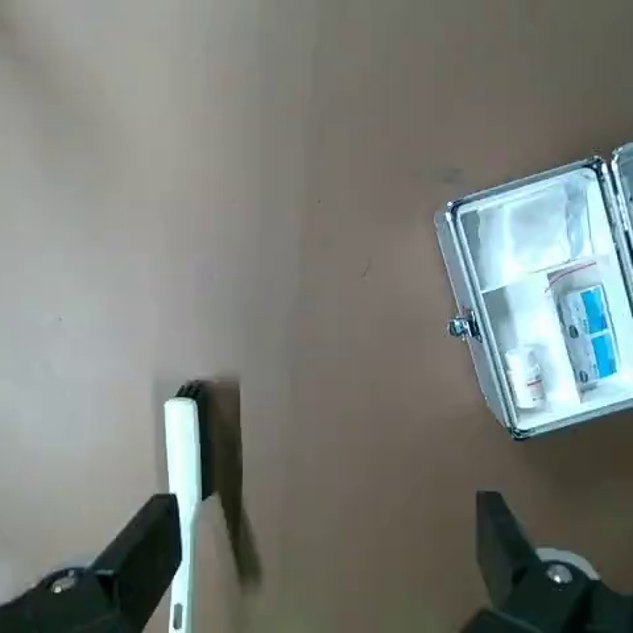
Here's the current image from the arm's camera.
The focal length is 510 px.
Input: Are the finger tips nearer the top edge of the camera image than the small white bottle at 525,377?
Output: no
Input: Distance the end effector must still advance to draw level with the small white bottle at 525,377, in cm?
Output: 35.2
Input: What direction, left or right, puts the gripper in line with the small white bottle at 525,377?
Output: right
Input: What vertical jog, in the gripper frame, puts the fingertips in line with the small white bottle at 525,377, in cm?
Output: down by 4.5
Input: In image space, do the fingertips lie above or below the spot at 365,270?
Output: below
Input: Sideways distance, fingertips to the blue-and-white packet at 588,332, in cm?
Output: right by 24.0
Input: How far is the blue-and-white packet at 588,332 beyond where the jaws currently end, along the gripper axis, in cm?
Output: 36.7
